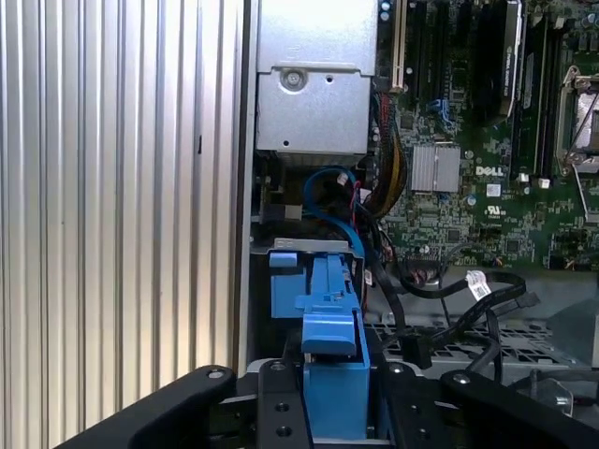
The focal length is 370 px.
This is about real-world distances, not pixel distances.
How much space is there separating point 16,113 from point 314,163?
0.331 metres

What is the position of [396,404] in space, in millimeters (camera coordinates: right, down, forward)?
(25, 45, 95)

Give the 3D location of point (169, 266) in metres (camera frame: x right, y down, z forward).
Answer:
(-0.136, 0.039, 0.384)

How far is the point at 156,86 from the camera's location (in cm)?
37.4

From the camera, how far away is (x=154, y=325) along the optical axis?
0.390 metres

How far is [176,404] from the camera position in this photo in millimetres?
92

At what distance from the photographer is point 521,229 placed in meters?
0.352

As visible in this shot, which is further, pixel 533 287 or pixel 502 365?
pixel 533 287

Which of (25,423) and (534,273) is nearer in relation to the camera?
(534,273)

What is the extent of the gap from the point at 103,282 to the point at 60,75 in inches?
8.50

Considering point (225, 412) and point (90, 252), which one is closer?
point (225, 412)

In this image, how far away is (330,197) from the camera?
298 millimetres

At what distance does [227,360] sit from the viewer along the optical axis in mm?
390

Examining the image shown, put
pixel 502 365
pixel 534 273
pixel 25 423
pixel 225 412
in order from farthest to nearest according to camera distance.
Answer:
pixel 25 423 > pixel 534 273 > pixel 502 365 > pixel 225 412

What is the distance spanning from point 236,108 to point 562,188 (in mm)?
327

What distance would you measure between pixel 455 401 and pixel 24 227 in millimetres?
438

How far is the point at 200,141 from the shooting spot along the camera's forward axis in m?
0.379

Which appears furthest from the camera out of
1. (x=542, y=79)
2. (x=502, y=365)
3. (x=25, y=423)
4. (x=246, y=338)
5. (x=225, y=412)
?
(x=25, y=423)

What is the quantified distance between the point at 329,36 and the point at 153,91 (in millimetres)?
240

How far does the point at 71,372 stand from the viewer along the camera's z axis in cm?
39.2

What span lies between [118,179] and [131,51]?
0.129m

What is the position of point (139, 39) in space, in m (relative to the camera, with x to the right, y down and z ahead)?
(-0.161, -0.190, 0.368)

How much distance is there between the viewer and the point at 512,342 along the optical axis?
1.063 feet
